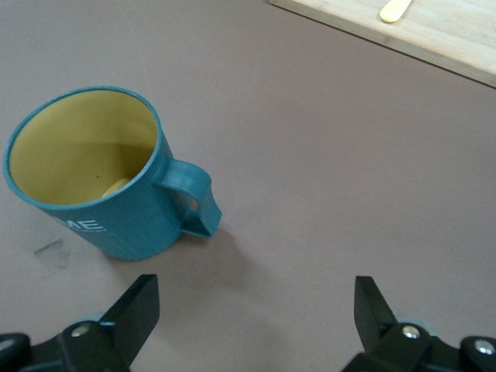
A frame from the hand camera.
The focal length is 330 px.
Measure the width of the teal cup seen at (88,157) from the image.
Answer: 3.2 inches
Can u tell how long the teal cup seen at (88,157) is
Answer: 5.1 inches
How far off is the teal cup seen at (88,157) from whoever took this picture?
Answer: 9.1 inches
